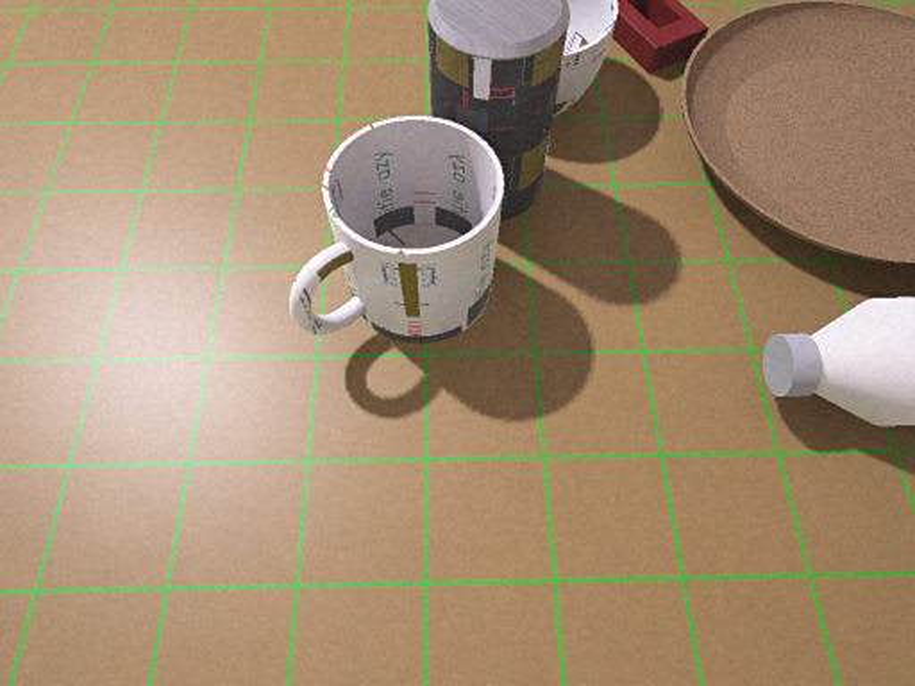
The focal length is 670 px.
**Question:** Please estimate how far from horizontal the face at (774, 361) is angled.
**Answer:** 90°

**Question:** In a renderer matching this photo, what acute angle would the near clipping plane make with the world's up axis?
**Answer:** 61°

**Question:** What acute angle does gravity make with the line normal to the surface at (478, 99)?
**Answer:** 90°

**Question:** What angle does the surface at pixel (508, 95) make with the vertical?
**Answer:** 0°

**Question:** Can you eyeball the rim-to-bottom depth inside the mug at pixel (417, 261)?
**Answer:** 8 centimeters

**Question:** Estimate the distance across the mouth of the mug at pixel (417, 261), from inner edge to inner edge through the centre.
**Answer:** 8 centimeters

